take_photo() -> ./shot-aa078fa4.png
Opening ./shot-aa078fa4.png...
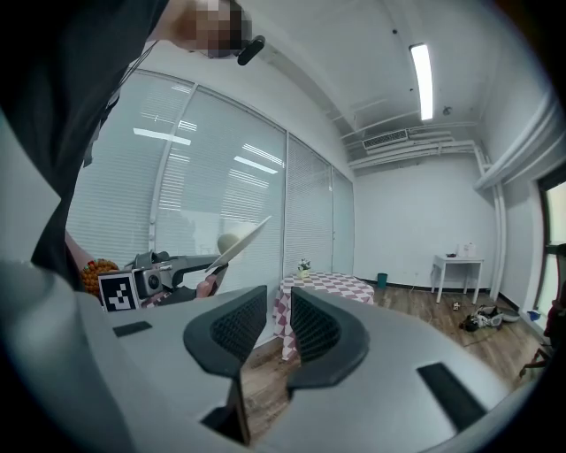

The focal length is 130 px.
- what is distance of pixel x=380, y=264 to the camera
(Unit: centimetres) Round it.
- 252cm
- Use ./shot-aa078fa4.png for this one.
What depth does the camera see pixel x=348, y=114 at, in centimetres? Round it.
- 202cm
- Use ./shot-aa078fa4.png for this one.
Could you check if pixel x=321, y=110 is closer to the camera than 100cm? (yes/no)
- no
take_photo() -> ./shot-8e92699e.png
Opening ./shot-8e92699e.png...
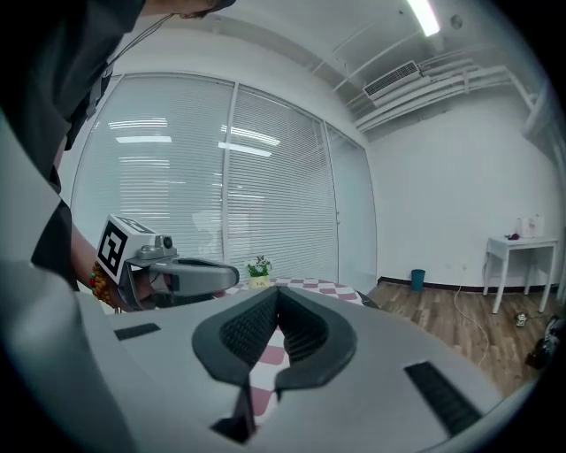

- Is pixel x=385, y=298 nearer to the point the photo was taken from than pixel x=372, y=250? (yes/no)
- yes
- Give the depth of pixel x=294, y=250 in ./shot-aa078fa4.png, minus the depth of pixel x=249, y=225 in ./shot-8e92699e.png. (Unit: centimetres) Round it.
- 59cm
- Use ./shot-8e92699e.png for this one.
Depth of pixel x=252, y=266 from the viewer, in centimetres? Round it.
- 69cm
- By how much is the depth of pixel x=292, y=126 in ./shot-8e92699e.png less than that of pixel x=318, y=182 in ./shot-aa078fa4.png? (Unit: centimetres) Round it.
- 72cm
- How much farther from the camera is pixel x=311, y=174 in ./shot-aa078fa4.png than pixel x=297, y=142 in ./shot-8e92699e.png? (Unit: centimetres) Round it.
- 60cm
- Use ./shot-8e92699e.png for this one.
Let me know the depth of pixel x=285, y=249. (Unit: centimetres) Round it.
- 102cm
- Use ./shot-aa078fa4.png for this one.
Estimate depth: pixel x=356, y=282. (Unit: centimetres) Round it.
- 107cm
